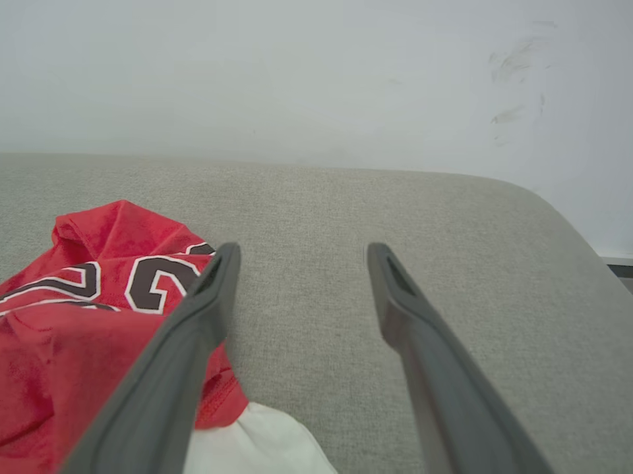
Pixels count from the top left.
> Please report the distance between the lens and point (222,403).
0.175 m.
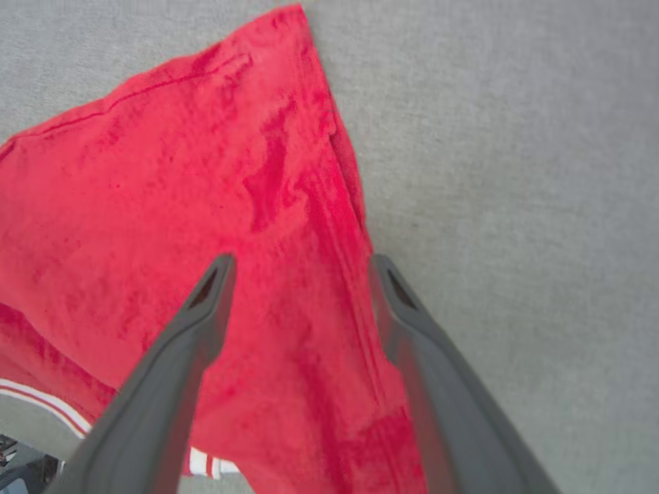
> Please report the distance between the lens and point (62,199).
0.192 m.
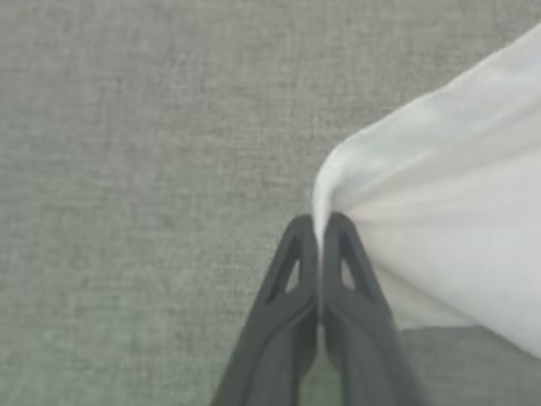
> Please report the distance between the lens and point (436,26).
0.132 m.
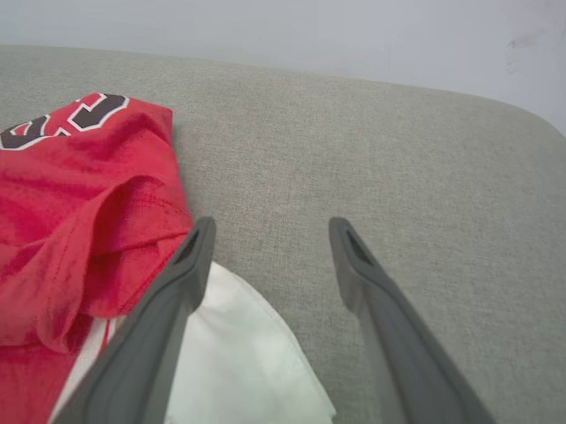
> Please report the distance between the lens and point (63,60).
0.335 m.
